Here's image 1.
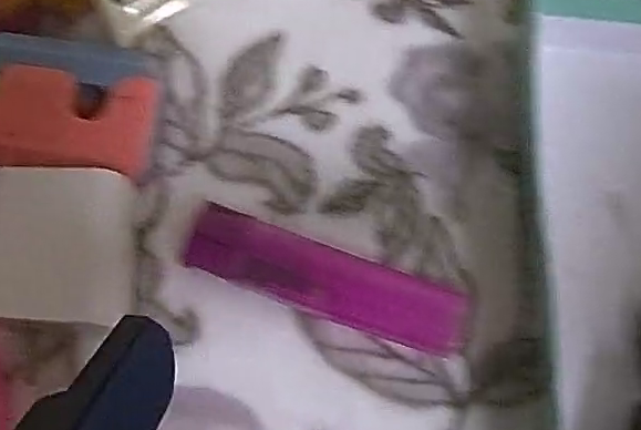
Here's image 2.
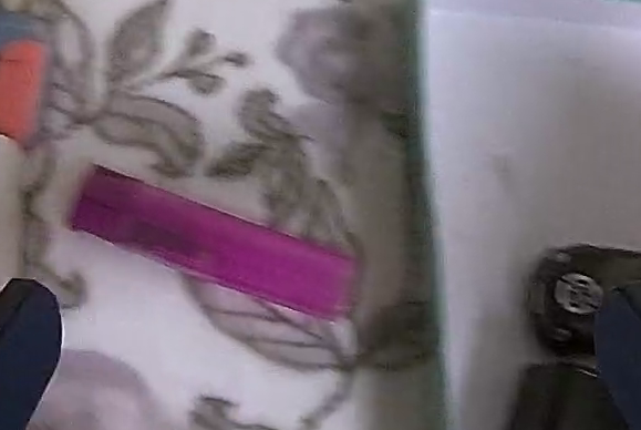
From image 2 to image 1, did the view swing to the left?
yes
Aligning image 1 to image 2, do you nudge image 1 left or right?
left
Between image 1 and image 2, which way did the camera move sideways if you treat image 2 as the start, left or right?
left
